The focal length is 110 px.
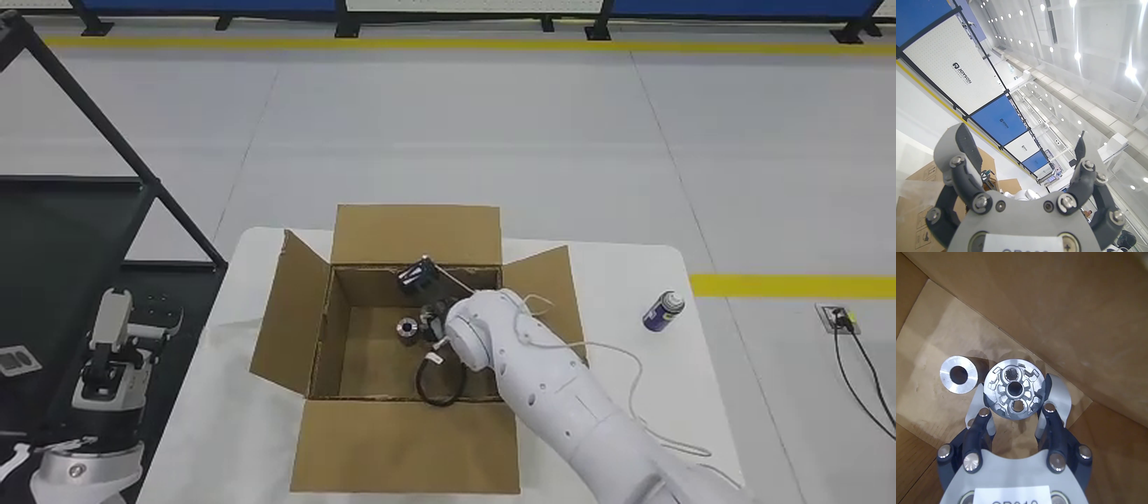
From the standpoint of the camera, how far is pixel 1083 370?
83mm

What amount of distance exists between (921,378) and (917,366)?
0.058ft

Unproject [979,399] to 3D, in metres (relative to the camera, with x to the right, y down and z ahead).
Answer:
(-0.037, 0.019, 0.097)

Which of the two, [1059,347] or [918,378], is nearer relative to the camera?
[1059,347]

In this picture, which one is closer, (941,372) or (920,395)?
(941,372)

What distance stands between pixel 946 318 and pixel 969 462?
0.563 ft

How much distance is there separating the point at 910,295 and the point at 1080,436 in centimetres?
28.8

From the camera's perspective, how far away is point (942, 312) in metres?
0.15

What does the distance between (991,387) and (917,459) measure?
6.75 inches

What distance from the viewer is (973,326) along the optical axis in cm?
15.1

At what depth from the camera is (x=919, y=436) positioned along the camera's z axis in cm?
17.5

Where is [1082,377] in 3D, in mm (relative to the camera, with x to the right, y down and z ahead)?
(52, 0, 101)

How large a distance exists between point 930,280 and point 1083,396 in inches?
10.50

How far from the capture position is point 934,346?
15.4 cm

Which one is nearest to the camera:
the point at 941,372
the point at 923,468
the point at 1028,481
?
the point at 1028,481

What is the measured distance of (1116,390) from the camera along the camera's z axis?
72 mm

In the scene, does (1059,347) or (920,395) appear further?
(920,395)

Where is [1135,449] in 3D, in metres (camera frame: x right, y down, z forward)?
(0.097, 0.061, 0.091)

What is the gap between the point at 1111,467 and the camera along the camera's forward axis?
99mm

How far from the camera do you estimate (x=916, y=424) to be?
6.76 inches

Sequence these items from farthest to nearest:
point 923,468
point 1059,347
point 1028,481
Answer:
point 923,468 > point 1059,347 > point 1028,481

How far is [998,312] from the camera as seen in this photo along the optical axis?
91 mm

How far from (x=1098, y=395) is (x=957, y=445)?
13.2cm
